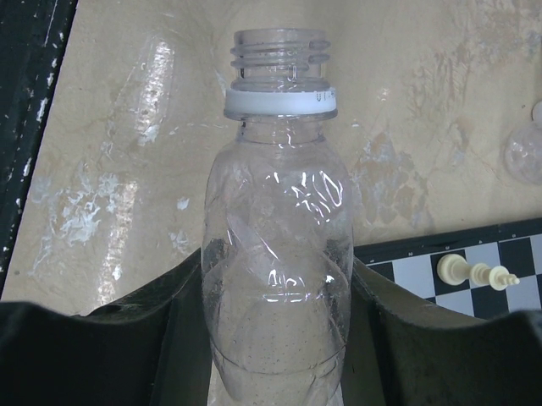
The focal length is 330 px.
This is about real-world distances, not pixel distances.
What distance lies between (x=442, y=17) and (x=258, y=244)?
0.348m

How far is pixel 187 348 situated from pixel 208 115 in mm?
215

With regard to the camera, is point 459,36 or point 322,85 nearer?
point 322,85

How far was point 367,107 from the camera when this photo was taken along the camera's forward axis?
11.72 inches

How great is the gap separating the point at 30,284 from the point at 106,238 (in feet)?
0.195

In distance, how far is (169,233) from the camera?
10.09 inches

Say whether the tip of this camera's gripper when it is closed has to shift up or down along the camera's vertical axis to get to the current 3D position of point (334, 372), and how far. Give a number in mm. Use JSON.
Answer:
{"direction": "down", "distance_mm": 33}

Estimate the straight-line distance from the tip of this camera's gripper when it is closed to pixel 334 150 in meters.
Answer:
0.162

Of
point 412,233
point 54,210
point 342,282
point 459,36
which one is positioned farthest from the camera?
point 459,36

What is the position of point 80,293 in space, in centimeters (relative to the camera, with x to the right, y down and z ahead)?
(-14.4, 6.2, 24.1)

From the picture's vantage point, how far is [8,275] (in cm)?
23.2

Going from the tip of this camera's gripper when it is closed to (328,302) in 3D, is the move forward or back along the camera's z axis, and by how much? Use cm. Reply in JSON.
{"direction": "back", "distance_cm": 6.0}

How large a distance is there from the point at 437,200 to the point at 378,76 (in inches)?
4.95

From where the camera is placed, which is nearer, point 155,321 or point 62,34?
point 155,321

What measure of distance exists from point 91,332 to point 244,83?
0.064 m

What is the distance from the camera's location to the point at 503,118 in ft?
1.080

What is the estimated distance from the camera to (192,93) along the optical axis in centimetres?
26.5

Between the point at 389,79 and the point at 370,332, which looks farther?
the point at 389,79

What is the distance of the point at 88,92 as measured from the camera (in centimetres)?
24.9

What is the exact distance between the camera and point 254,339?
8.7 centimetres

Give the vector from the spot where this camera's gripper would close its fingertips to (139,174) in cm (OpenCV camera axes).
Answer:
(-10.4, -4.4, 10.4)

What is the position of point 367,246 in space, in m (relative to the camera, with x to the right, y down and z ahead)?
(0.072, 0.031, 0.269)

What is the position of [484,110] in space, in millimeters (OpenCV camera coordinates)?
(204, -97, 325)

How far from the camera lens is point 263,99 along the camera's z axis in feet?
0.265

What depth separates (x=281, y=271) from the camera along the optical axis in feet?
0.276

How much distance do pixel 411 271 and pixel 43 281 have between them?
0.281m

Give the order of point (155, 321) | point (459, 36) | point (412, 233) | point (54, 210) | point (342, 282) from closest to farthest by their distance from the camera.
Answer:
1. point (155, 321)
2. point (342, 282)
3. point (54, 210)
4. point (412, 233)
5. point (459, 36)
